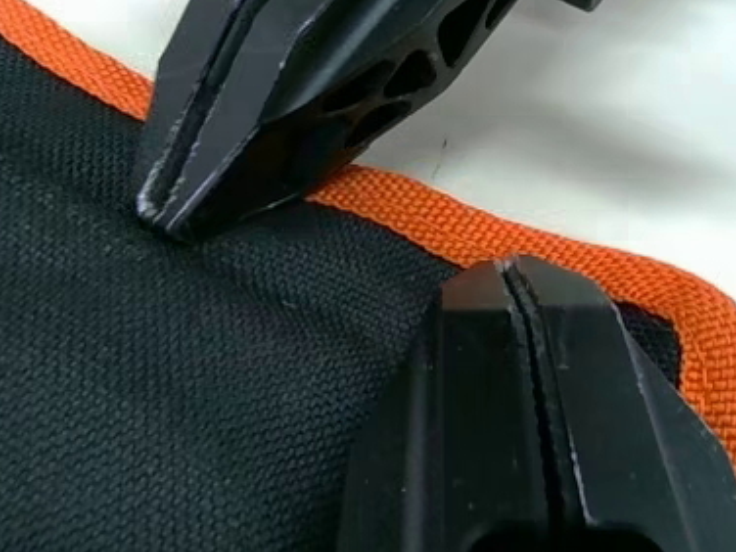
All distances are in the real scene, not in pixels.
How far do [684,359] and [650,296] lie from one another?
0.034 ft

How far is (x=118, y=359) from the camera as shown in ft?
0.284

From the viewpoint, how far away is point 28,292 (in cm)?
9.0

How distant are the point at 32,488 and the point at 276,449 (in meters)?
0.023

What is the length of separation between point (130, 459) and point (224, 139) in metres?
0.037

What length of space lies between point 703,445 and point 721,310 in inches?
1.53

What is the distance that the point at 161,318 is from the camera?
0.090 metres

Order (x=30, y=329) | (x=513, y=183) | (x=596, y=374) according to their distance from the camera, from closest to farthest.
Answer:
(x=596, y=374) < (x=30, y=329) < (x=513, y=183)

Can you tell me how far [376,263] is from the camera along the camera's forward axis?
0.335ft

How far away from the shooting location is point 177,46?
0.319 ft

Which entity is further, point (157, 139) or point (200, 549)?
point (157, 139)

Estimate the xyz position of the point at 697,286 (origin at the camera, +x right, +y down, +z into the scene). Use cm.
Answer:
(4.4, 0.2, 10.0)

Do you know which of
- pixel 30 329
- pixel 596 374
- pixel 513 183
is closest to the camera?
pixel 596 374

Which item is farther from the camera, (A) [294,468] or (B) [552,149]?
(B) [552,149]

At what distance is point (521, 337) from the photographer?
7.3 cm

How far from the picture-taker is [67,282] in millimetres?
92

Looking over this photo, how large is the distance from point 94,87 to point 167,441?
60 mm

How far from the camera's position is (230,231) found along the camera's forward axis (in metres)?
0.101

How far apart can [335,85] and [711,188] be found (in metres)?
0.071

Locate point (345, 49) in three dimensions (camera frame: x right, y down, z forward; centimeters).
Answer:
(-0.3, -2.7, 9.1)

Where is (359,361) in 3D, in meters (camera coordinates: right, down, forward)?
(-0.001, 0.010, 0.091)

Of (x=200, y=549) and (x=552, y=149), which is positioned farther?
(x=552, y=149)

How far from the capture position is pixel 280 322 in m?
0.093
